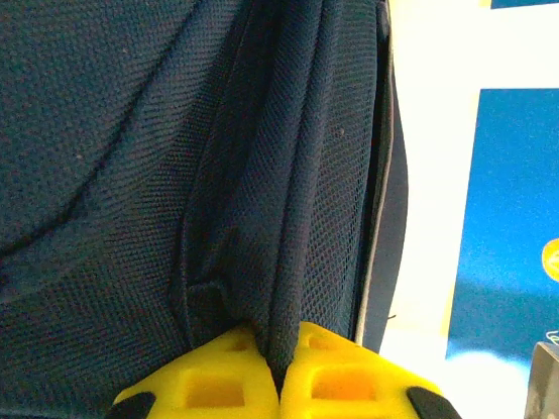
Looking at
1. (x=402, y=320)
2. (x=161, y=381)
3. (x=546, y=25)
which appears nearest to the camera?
(x=161, y=381)

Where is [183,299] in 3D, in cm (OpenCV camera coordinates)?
(-2.0, 1.9, 8.4)

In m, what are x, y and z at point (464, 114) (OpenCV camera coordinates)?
(0.271, -0.139, 0.578)

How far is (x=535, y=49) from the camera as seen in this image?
533 mm

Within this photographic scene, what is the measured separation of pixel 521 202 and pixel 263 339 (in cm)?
58.9

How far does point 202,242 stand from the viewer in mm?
87

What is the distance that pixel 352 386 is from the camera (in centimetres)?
7.2

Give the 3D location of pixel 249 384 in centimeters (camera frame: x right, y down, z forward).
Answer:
(-0.5, 2.9, 6.6)

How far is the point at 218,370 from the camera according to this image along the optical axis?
2.84 inches

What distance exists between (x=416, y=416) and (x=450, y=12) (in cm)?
65.4

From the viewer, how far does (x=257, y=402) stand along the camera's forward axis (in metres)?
0.061

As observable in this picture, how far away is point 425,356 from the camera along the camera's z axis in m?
0.630

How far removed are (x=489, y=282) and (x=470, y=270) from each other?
0.098ft

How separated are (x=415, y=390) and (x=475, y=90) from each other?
1.982 ft

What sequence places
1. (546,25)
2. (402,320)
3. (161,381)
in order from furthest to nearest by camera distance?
(402,320), (546,25), (161,381)

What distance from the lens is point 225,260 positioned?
0.083 meters

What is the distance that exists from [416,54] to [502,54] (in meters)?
0.118

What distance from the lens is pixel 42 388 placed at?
71 millimetres

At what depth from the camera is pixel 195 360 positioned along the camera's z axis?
0.074 metres

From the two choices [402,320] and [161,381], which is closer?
[161,381]

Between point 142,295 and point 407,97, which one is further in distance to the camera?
point 407,97

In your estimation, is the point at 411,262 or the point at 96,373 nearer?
the point at 96,373
